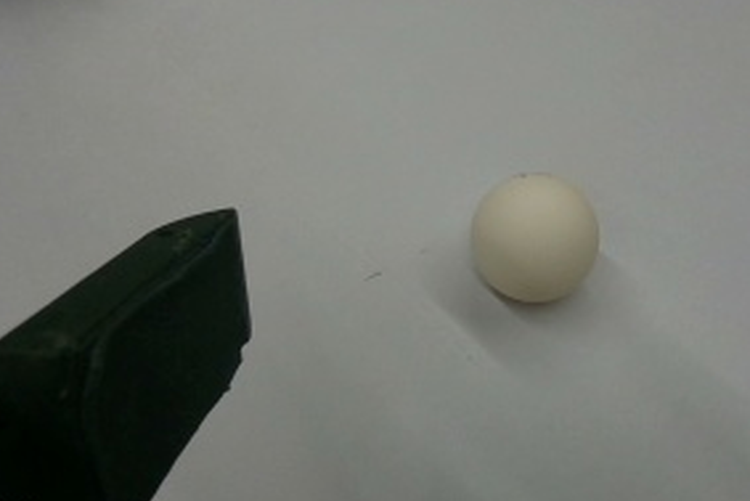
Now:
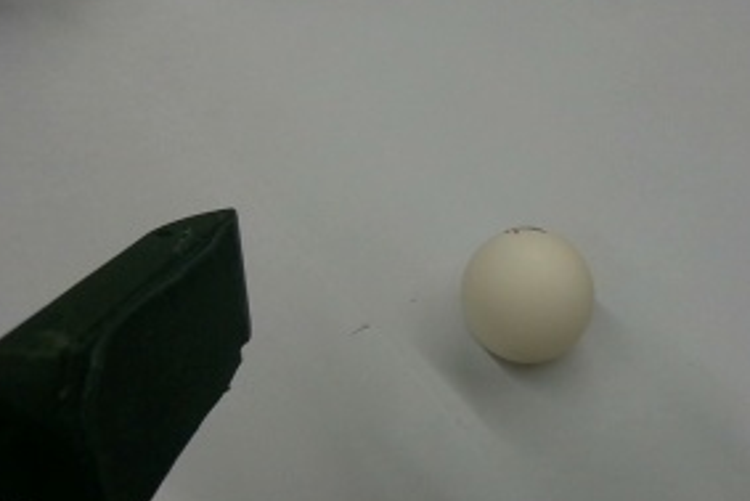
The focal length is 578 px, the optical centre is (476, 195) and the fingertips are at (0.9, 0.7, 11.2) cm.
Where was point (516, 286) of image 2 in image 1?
[524, 230]
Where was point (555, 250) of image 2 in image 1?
[562, 196]
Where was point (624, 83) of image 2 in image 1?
[626, 63]
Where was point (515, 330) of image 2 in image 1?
[522, 271]
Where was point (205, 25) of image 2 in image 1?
[218, 9]
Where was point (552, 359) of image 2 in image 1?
[558, 298]
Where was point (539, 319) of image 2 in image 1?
[545, 254]
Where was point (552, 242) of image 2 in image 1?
[560, 188]
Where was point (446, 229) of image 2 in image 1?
[455, 189]
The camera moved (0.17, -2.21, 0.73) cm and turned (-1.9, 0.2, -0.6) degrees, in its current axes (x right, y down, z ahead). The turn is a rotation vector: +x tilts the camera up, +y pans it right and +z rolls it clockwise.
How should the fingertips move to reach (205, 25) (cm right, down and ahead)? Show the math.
In image 1: (218, 9)
Lens distortion: small
With the camera's turn undone = (218, 9) rotated by (1.9, -0.2, 0.6) degrees = (215, -15)
Disparity in y = -15 - 25 = -40 px
Pixels from centre = -15 - 195 = -210 px
Depth = (focal length · move down - pixels from centre · move ahead) / disparity = (578 · (-2.21) - (-210) · 0.73) / (-40) = (-1277.38 - (-153.3)) / (-40) = -1124.08 / (-40) = 28.1 cm
Right of the camera = (x - centre x) · depth / focal length = (205 - 476) · 28.1 / 578 = -13.2 cm
Down from the camera = (y - centre y) · depth / focal length = (25 - 195) · 28.1 / 578 = -8.3 cm
Offset = (right, down, depth) - fingertips = (-13.2, -8.3, 28.1) - (0.9, 0.7, 11.2) = (-14.1, -9.0, 16.9) cm
Between the fingers? no
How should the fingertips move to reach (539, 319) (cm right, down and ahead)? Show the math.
In image 1: (545, 254)
Lens distortion: small
With the camera's turn undone = (545, 254) rotated by (1.9, -0.2, 0.6) degrees = (542, 235)
Disparity in y = 235 - 319 = -84 px
Pixels from centre = 235 - 195 = 40 px
Depth = (focal length · move down - pixels from centre · move ahead) / disparity = (578 · (-2.21) - 40 · 0.73) / (-84) = (-1277.38 - 29.2) / (-84) = -1306.58 / (-84) = 15.6 cm
Right of the camera = (x - centre x) · depth / focal length = (539 - 476) · 15.6 / 578 = 1.7 cm
Down from the camera = (y - centre y) · depth / focal length = (319 - 195) · 15.6 / 578 = 3.3 cm
Offset = (right, down, depth) - fingertips = (1.7, 3.3, 15.6) - (0.9, 0.7, 11.2) = (0.8, 2.6, 4.4) cm
Between the fingers? no
